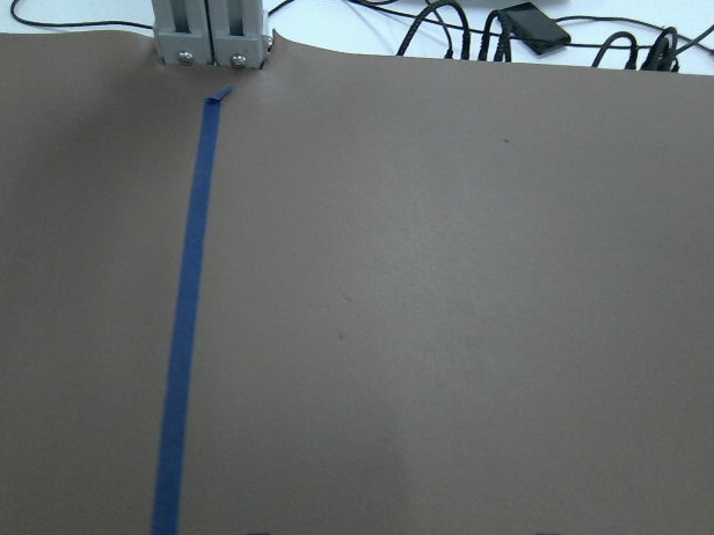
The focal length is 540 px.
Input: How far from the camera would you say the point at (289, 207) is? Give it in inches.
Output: approximately 11.7 inches
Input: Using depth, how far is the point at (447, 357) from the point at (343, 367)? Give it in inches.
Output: approximately 2.0 inches
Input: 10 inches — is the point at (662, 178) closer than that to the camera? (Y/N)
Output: N
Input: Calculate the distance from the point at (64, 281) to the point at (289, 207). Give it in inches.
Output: approximately 4.6 inches
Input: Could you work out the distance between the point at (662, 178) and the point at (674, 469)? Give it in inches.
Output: approximately 7.3 inches
